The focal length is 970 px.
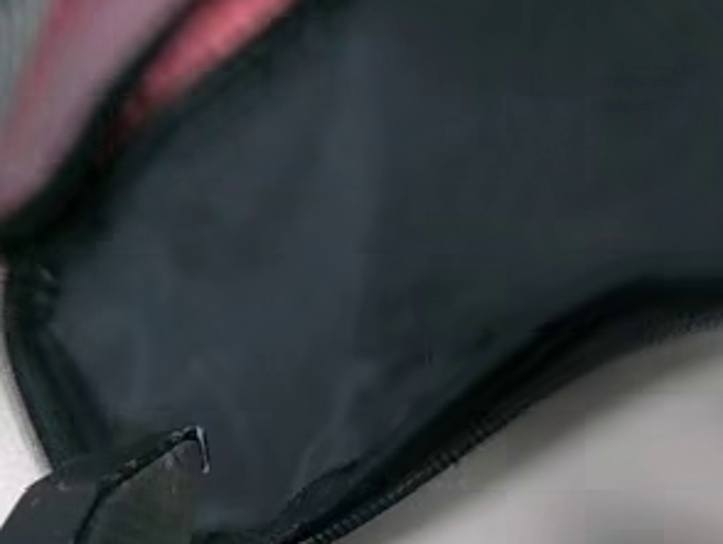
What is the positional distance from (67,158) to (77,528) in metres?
0.175

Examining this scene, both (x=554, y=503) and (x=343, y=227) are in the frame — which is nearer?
(x=554, y=503)

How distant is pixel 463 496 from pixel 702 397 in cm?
4.2

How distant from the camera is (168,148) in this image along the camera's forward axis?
0.229 metres

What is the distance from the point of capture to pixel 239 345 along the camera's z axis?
0.628ft

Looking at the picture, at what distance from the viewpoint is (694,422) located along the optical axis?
0.153m

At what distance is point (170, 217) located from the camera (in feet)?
0.717

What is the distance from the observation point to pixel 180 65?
244 millimetres

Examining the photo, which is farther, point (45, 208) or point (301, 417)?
point (45, 208)

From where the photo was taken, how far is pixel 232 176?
8.64 inches

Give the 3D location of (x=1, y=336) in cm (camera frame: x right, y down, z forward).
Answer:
(-7.8, 1.4, 21.6)

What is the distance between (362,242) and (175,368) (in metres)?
0.045

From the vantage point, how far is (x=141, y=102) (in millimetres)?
241

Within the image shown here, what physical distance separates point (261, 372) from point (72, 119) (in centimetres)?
9.9

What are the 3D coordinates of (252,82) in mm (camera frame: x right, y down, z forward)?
(-25, -43, 232)

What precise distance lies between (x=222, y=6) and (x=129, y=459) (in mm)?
184

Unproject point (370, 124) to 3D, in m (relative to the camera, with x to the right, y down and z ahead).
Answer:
(0.002, -0.031, 0.212)

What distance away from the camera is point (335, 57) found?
22.7 cm

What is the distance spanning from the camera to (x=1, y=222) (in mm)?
232

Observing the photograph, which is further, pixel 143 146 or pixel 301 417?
pixel 143 146
